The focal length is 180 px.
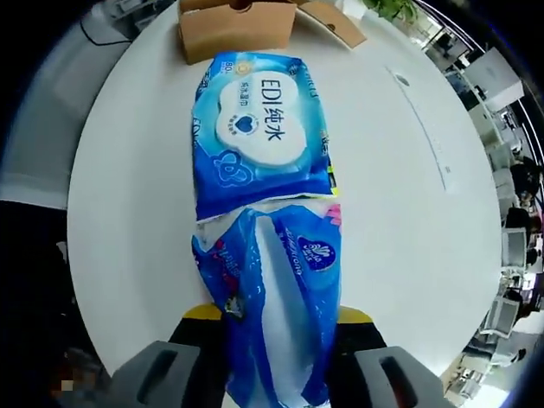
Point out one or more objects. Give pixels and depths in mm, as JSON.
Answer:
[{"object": "crinkled blue-and-white plastic tissue pack", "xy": [278, 299], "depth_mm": 80}, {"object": "smooth white round table", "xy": [409, 221], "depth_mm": 175}]

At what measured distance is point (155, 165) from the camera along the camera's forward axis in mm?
152

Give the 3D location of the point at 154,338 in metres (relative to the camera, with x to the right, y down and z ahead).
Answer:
(-0.118, 0.128, 0.115)

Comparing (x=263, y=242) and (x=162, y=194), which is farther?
(x=162, y=194)

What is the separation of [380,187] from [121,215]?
0.275 metres

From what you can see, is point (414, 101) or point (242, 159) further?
point (414, 101)

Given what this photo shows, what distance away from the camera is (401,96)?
23.3cm

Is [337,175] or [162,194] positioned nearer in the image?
[162,194]

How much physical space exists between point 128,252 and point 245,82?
0.195 meters

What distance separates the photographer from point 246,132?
0.134 meters

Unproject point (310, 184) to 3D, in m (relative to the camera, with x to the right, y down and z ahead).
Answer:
(0.026, -0.013, 0.123)

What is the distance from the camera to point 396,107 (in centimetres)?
21.9

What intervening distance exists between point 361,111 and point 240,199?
20.0 centimetres

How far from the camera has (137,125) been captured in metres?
0.158

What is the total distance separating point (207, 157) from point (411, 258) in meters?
0.240

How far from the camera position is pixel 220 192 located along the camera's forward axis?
0.400 feet

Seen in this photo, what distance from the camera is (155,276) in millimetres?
131

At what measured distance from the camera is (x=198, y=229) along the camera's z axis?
0.145 meters
